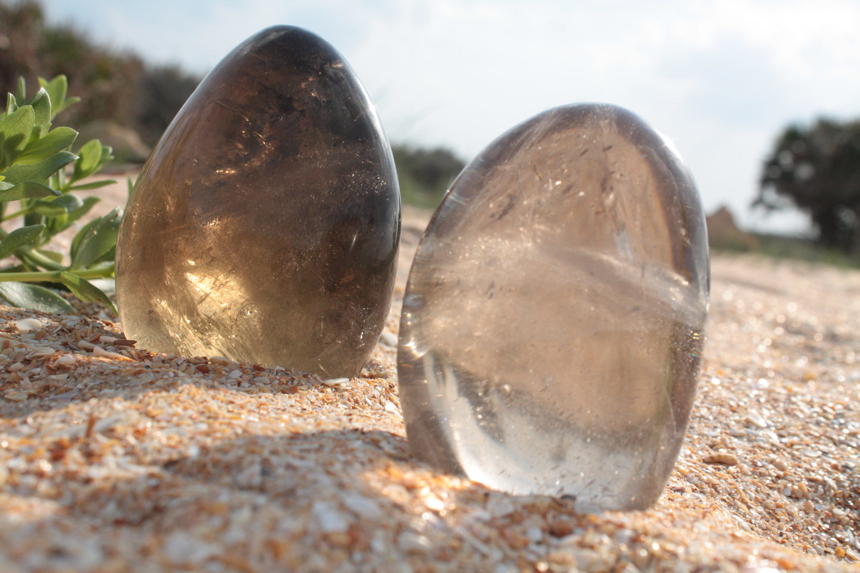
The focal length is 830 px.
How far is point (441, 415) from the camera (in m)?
0.156
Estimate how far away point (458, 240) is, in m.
0.158
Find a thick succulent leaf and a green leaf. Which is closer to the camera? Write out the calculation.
Thick succulent leaf: at (47, 146), depth ≈ 18.1 cm
Green leaf: at (96, 240), depth ≈ 20.2 cm
Depths: 18.1 < 20.2
Answer: thick succulent leaf
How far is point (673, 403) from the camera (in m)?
0.157
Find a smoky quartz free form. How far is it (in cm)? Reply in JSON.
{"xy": [559, 314], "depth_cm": 15.5}
